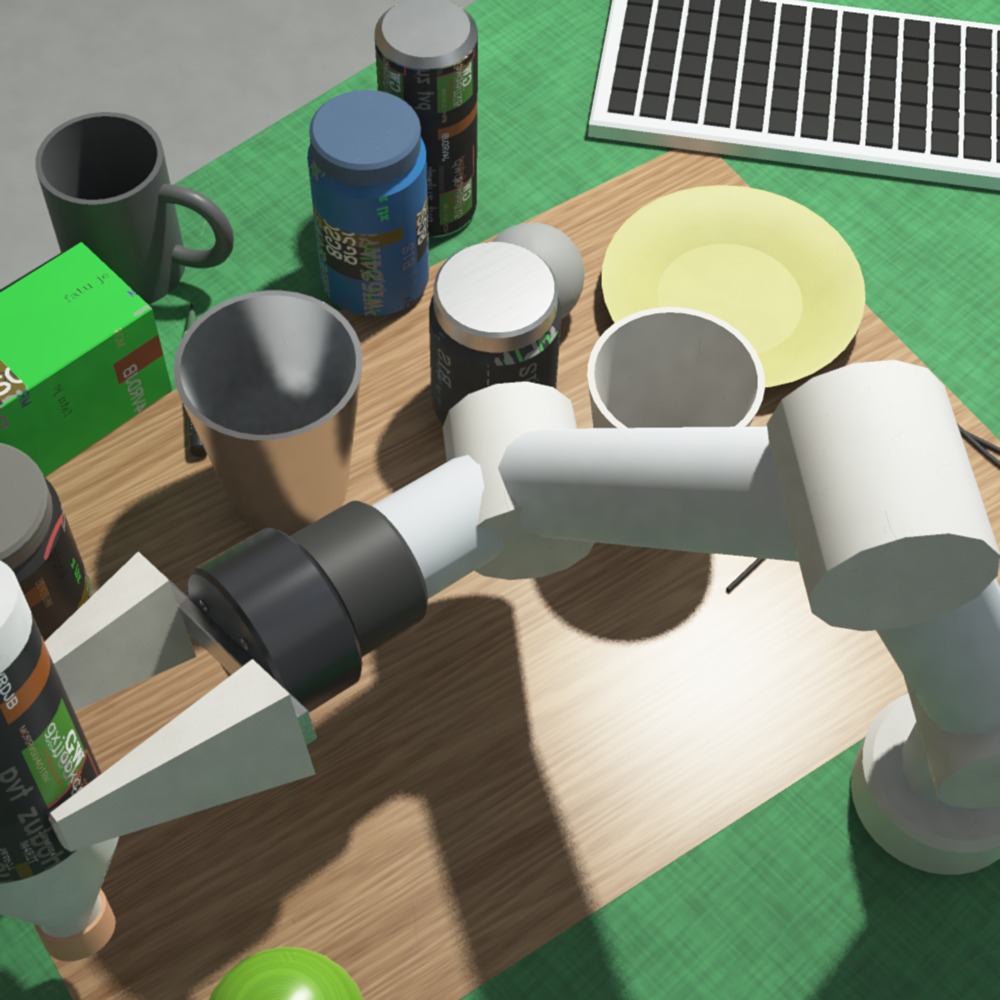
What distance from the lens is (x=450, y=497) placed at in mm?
708

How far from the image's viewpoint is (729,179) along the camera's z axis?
982 millimetres

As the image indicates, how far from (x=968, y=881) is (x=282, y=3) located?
73.70 inches

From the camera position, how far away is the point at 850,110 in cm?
99.1

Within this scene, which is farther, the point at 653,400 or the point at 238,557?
the point at 653,400

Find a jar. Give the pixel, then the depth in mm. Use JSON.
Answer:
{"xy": [369, 201], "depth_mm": 839}

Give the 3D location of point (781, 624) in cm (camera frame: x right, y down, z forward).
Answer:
(13.8, 6.1, 82.2)

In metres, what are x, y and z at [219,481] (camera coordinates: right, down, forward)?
(-0.144, -0.010, 0.861)

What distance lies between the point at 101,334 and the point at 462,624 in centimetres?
22.8

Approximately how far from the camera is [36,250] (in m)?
2.081

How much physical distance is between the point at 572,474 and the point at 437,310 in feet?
0.588

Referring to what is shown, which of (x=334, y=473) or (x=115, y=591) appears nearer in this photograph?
(x=115, y=591)

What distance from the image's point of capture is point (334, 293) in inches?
35.88

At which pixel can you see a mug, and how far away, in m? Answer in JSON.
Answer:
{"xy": [129, 219], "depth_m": 0.867}

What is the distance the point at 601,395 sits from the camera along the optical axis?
0.813 m

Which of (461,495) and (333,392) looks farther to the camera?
(333,392)

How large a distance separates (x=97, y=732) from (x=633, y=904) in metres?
0.261

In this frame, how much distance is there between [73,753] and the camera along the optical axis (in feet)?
2.043

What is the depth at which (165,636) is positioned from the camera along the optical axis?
70.2cm
